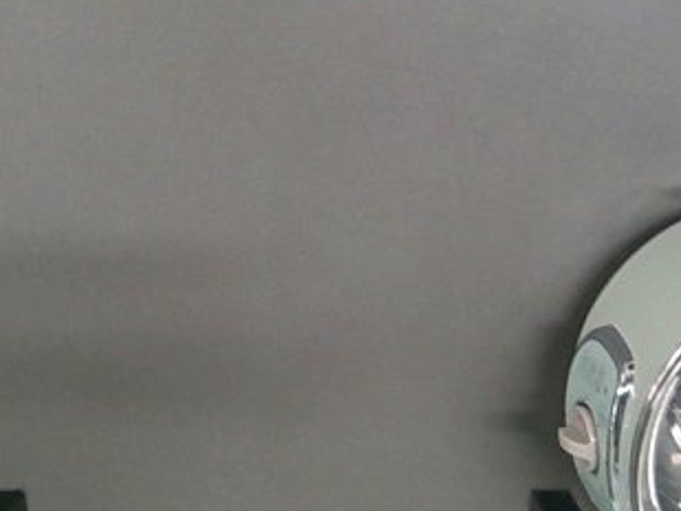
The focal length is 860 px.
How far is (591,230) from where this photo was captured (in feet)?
1.855

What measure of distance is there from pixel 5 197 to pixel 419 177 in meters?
0.271

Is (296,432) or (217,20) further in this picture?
(296,432)

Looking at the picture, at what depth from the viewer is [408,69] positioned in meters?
0.535

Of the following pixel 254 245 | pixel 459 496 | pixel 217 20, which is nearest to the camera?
pixel 217 20

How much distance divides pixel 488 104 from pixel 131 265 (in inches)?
10.08

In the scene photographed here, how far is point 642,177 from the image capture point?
0.557 meters

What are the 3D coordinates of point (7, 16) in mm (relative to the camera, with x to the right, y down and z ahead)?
(-209, -150, 522)

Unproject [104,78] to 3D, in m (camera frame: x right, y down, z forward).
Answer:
(-0.150, -0.113, 0.533)

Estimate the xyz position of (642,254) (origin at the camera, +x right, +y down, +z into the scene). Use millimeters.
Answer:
(193, -1, 552)

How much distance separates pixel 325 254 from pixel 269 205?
49 mm

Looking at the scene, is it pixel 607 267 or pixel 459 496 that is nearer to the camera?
pixel 607 267

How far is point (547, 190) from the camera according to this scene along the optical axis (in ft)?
1.829

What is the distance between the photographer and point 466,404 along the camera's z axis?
0.596 m

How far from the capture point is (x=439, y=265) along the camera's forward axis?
56.9cm

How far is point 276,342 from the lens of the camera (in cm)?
58.2

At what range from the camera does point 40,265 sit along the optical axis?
56.5cm

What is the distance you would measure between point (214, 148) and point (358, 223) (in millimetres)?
105

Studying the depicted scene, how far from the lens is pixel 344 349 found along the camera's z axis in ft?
1.914

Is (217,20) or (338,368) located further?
(338,368)

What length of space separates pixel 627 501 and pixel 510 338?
13.8 cm

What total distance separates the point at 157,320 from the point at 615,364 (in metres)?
0.294

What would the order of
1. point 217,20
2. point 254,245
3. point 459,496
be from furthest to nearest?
point 459,496, point 254,245, point 217,20
